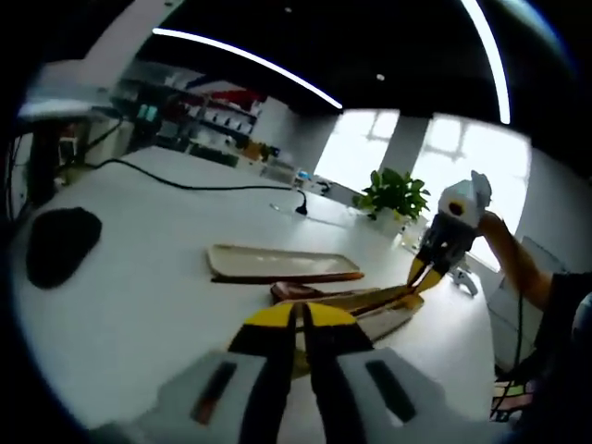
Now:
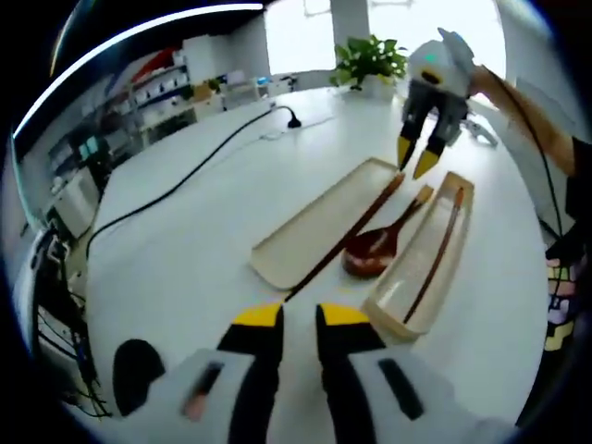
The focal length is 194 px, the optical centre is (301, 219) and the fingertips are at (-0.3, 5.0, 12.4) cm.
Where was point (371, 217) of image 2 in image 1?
[318, 282]
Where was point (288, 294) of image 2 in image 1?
[215, 277]
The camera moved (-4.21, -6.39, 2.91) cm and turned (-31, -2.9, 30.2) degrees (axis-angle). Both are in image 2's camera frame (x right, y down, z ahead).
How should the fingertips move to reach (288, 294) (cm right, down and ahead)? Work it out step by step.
Match in image 1: (215, 277)
Lens distortion: small
Without the rotation = (215, 277) rotated by (31, 2.9, -30.2) degrees = (242, 205)
Shift in y = 205 - 294 = -89 px
Pixels from centre = 205 - 219 = -14 px
Depth = (focal length * move down - pixels from centre * move ahead) / shift = (194 * (-6.39) - (-14) * 2.91) / (-89) = (-1239.66 - (-40.74)) / (-89) = -1198.92 / (-89) = 13.5 cm
Right of the camera: about -1.0 cm
Down from the camera: about 5.6 cm
From the fingertips = (right, down, depth) - fingertips = (-1.0, 5.6, 13.5) - (-0.3, 5.0, 12.4) = (-0.7, 0.6, 1.1) cm
Between the fingers? maybe
